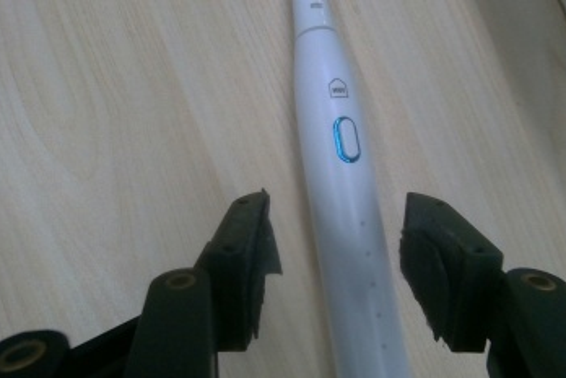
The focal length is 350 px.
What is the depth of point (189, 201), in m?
0.141
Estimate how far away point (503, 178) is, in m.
0.145
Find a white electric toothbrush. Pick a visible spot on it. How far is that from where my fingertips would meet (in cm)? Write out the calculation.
Where the fingertips would meet: at (331, 216), depth ≈ 11.2 cm
White electric toothbrush: at (371, 367), depth ≈ 11.4 cm
Forward = object depth − fingertip depth = 11.4 − 11.2 = 0.2 cm
Right of the fingertips ≈ 1.3 cm
Down from the fingertips ≈ 4.9 cm
Straight-line distance = √(forward² + right² + down²) = √(0.2² + 1.3² + 4.9²) = 5.1 cm
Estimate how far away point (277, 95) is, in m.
0.145
